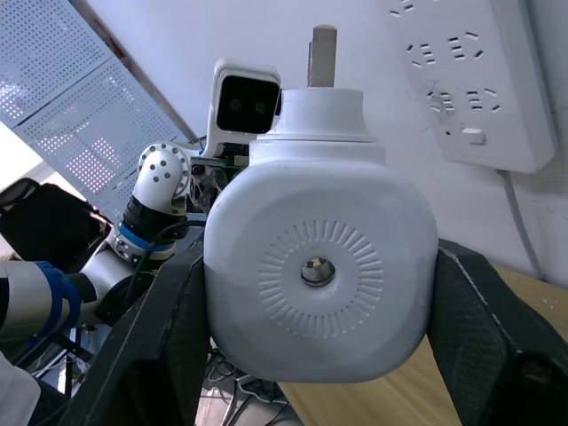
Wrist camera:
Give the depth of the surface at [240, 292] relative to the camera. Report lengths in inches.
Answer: 3.3 inches.
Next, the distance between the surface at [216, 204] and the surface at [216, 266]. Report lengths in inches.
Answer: 0.6 inches.
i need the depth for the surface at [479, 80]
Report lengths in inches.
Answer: 9.1 inches.
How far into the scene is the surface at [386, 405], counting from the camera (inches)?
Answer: 14.8 inches.
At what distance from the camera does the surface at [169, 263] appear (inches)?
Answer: 3.3 inches.
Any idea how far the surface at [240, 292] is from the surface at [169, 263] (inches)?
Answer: 0.7 inches.
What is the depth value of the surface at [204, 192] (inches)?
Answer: 9.0 inches.
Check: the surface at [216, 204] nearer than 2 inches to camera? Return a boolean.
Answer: False
